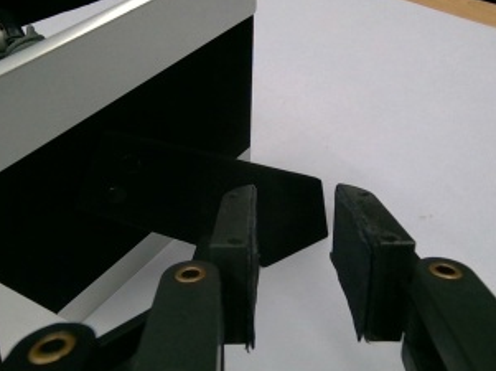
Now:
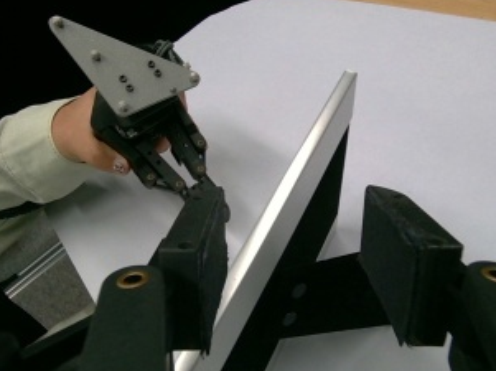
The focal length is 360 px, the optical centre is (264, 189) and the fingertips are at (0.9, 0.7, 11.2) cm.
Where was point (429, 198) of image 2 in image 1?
[345, 155]
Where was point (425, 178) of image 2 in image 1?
[348, 137]
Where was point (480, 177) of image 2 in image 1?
[399, 143]
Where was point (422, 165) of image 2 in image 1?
[348, 125]
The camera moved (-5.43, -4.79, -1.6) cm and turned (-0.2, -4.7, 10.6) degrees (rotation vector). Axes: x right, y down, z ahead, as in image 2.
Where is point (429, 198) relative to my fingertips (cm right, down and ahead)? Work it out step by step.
Match in image 1: (345, 155)
Lens distortion: small
Corrected for the turn = (345, 155) rotated by (0.2, 4.7, -10.6) degrees = (369, 136)
Parallax in y = 136 - 198 = -62 px
Pixels from centre = 136 - 189 = -53 px
Depth = (focal length × move down - pixels from centre × move ahead) / parallax = (360 × (-4.79) - (-53) × (-1.6)) / (-62) = (-1724.4 - 84.8) / (-62) = -1809.2 / (-62) = 29.2 cm
Right of the camera = (x - centre x) × depth / focal length = (429 - 264) × 29.2 / 360 = 13.4 cm
Down from the camera = (y - centre y) × depth / focal length = (198 - 189) × 29.2 / 360 = 0.7 cm
Offset = (right, down, depth) - fingertips = (13.4, 0.7, 29.2) - (0.9, 0.7, 11.2) = (12.5, 0.0, 18.0) cm
Between the fingers? no
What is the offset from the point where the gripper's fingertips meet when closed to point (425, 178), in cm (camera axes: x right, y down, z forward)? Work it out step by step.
Match in image 1: (348, 137)
Lens distortion: small
Corrected for the turn = (348, 137) rotated by (0.2, 4.7, -10.6) degrees = (368, 117)
Parallax in y = 117 - 178 = -61 px
Pixels from centre = 117 - 189 = -72 px
Depth = (focal length × move down - pixels from centre × move ahead) / parallax = (360 × (-4.79) - (-72) × (-1.6)) / (-61) = (-1724.4 - 115.2) / (-61) = -1839.6 / (-61) = 30.2 cm
Right of the camera = (x - centre x) × depth / focal length = (425 - 264) × 30.2 / 360 = 13.5 cm
Down from the camera = (y - centre y) × depth / focal length = (178 - 189) × 30.2 / 360 = -0.9 cm
Offset = (right, down, depth) - fingertips = (13.5, -0.9, 30.2) - (0.9, 0.7, 11.2) = (12.6, -1.6, 19.0) cm
Between the fingers? no
